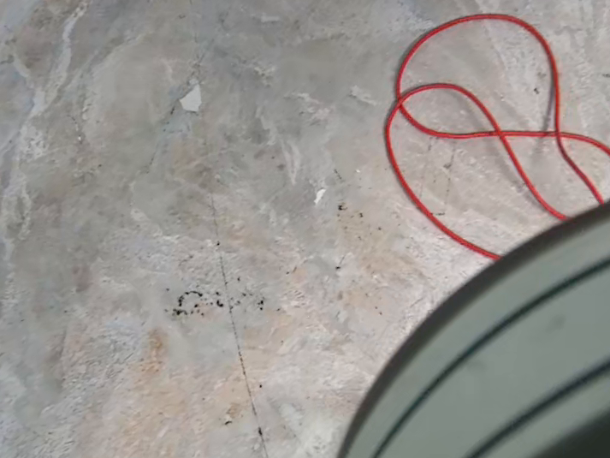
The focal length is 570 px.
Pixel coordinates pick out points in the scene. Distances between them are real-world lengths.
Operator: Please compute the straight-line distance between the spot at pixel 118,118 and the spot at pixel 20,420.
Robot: The estimated distance from the spot at pixel 20,420 to the spot at pixel 118,118 is 19.3 centimeters.
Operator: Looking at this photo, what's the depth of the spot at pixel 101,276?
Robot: The z-distance from the camera to the spot at pixel 101,276 is 37.3 centimeters.
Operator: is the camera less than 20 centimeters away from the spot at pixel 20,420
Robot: No
